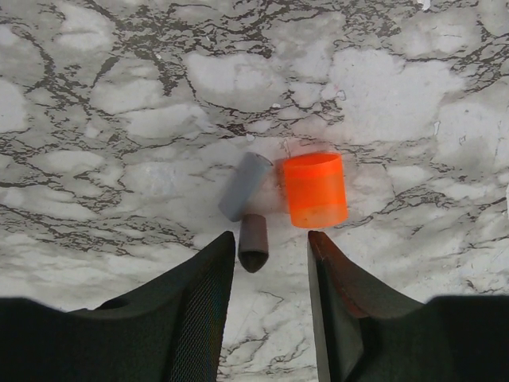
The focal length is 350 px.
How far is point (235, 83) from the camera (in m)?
0.140
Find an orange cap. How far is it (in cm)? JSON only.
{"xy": [313, 170], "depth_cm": 14.7}
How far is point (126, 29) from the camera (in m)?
0.125
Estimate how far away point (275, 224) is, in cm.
17.1
